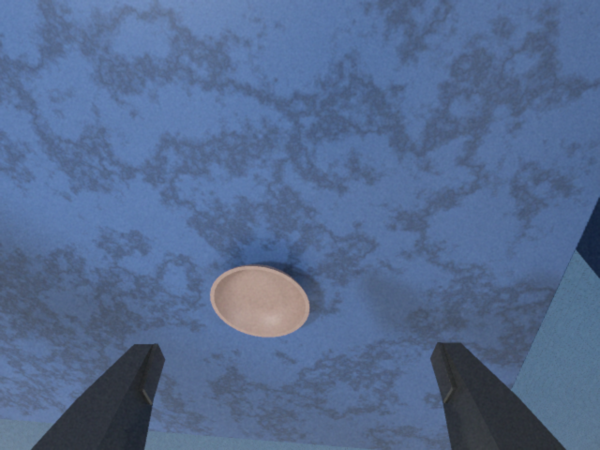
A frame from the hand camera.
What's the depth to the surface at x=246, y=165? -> 9.3 in.
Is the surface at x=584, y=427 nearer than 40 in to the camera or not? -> No.
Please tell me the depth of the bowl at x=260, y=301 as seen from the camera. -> 11.8 in.
